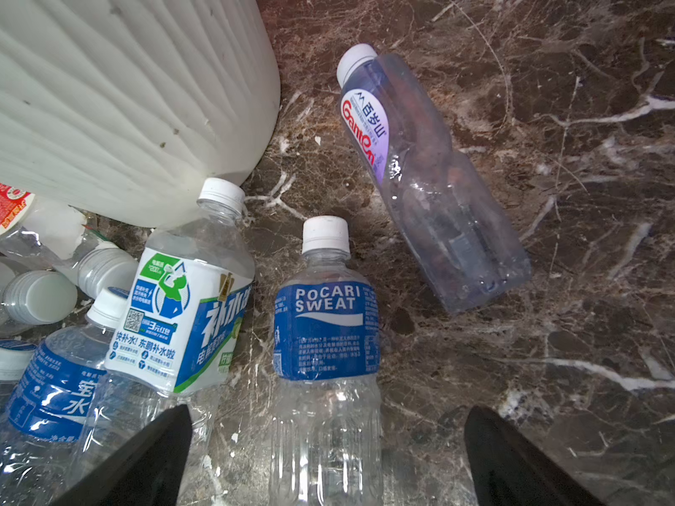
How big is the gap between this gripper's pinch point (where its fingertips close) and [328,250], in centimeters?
9.9

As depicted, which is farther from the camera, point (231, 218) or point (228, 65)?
point (231, 218)

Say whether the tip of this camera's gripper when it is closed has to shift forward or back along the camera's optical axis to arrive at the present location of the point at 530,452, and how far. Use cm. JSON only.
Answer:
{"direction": "back", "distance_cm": 2.4}

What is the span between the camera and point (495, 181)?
0.211 meters

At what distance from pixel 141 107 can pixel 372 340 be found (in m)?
0.169

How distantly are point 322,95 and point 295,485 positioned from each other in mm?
265

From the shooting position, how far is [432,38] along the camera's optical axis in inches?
9.71

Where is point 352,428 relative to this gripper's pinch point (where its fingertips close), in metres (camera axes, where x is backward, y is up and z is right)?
(-0.047, -0.029, 0.012)

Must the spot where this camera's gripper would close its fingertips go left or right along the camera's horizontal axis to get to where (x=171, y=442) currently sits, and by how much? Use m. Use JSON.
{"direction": "left", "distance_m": 0.044}

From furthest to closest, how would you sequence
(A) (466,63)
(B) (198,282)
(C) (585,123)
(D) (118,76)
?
(A) (466,63)
(C) (585,123)
(B) (198,282)
(D) (118,76)

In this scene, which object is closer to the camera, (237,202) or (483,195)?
(483,195)

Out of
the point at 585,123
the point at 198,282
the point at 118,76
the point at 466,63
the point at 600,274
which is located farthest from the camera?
the point at 466,63

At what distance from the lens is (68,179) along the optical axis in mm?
160

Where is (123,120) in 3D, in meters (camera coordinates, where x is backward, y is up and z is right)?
(-0.144, 0.064, -0.111)

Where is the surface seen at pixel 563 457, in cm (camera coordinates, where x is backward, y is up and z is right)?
(-16.8, -11.2, 13.2)

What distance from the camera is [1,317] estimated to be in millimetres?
210

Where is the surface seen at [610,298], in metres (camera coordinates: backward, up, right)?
(-0.182, -0.027, 0.169)

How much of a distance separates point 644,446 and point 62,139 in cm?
34.4

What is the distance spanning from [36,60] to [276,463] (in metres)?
0.200

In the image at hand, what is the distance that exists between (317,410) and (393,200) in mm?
119

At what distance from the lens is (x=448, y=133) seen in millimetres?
175

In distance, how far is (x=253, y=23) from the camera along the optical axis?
0.200 m

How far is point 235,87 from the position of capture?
0.622ft

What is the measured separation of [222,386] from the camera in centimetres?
21.1

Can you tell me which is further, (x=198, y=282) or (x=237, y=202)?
(x=237, y=202)

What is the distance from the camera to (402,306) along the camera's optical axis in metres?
0.203

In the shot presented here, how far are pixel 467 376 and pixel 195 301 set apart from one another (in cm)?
17.6
